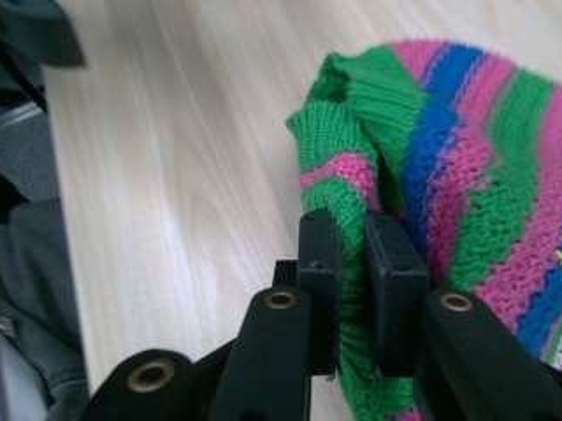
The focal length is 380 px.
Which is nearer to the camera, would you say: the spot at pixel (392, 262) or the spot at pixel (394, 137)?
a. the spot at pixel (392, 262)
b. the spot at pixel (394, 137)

a

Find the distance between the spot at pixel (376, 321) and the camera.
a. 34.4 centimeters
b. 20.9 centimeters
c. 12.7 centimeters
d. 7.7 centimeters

d

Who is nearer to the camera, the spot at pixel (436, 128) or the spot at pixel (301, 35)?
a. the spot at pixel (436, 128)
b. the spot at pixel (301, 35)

a

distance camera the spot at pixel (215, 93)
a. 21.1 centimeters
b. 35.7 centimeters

a

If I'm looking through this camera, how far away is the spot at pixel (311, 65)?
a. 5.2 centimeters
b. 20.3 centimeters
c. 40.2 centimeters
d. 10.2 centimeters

b

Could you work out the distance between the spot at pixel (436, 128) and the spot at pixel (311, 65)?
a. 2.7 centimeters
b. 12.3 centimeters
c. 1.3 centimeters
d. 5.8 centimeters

b

